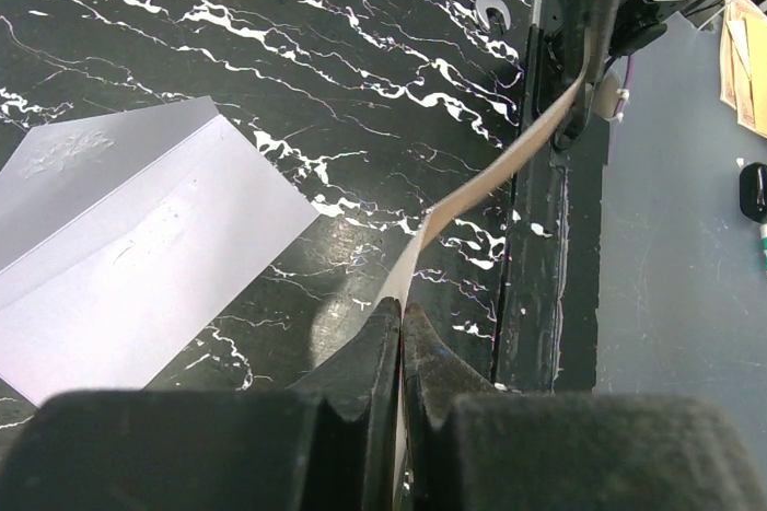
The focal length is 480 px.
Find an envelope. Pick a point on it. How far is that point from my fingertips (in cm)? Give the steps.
Where the fingertips would meet: at (399, 309), depth ≈ 14.9 cm
Envelope: at (137, 215), depth ≈ 32.6 cm
Ahead = object depth - fingertip depth = 32.6 - 14.9 = 17.7 cm
Right of the fingertips ≈ -18.5 cm
Down from the fingertips ≈ -4.4 cm
Distance = √(ahead² + right² + down²) = √(17.7² + (-18.5)² + (-4.4)²) = 26.0 cm
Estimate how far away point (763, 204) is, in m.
0.658
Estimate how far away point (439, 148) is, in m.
0.458
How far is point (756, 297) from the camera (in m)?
0.644
